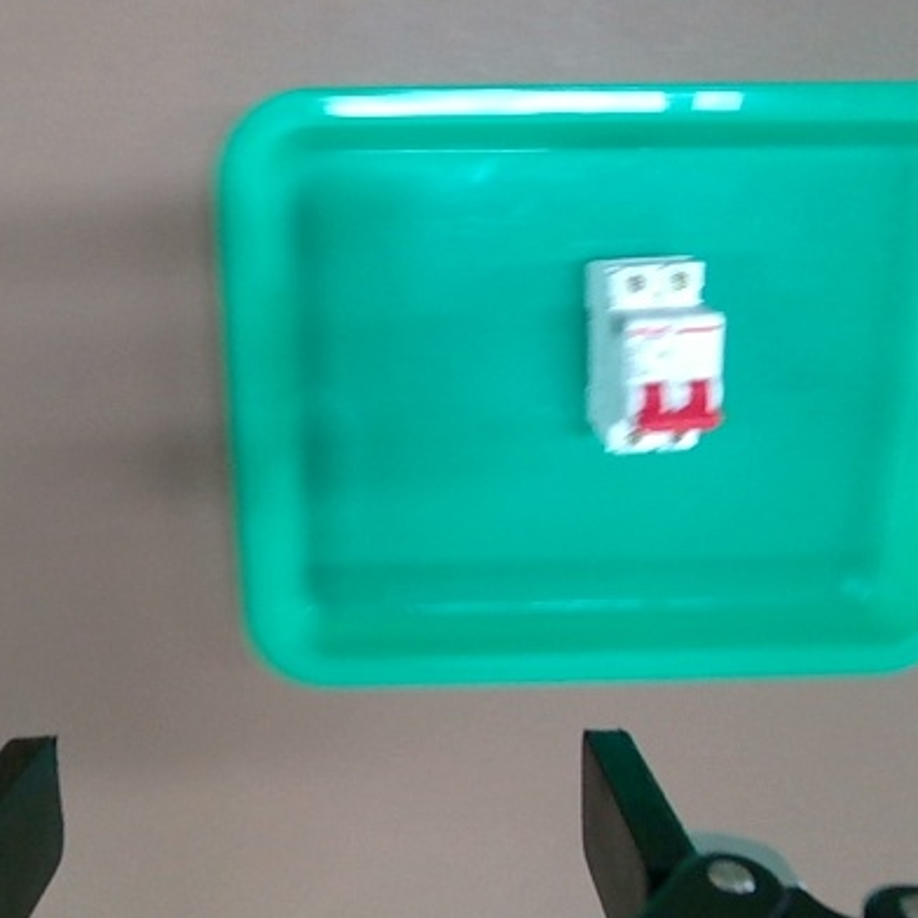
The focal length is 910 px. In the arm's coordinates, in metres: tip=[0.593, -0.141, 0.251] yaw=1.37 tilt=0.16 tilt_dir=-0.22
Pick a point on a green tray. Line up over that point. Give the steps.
Green tray: at (399, 443)
Spot straight below the gripper: (351, 394)
Gap right in the image ~ 0.021 m
Gap up in the image ~ -0.024 m
Image right, in the arm's axes = (cos(yaw), sin(yaw)) = (cos(1.37), sin(1.37)) = (0.199, 0.980)
Image up, in the arm's axes = (-sin(yaw), cos(yaw)) = (-0.980, 0.199)
Move = gap right * image right + gap up * image up = 0.021 * (0.199, 0.980) + (-0.024) * (-0.980, 0.199) = (0.028, 0.016) m
Target = tip + move = (0.593, -0.141) + (0.028, 0.016) = (0.621, -0.125) m
Length of the move = sqrt(0.028**2 + 0.016**2) = 0.032 m
Lined up before the move (within 0.02 m)? 0.032 >= 0.02, so no
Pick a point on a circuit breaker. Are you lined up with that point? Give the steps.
Circuit breaker: at (654, 352)
Spot straight below the gripper: (351, 394)
Gap right in the image ~ 0.116 m
Gap up in the image ~ 0.031 m
Image right, in the arm's axes = (cos(yaw), sin(yaw)) = (cos(1.37), sin(1.37)) = (0.199, 0.980)
Image up, in the arm's axes = (-sin(yaw), cos(yaw)) = (-0.980, 0.199)
Move = gap right * image right + gap up * image up = 0.116 * (0.199, 0.980) + 0.031 * (-0.980, 0.199) = (-0.007, 0.120) m
Target = tip + move = (0.593, -0.141) + (-0.007, 0.120) = (0.586, -0.021) m
Length of the move = sqrt((-0.007)**2 + 0.120**2) = 0.120 m
Lined up (within 0.02 m)? 0.120 >= 0.02, so no
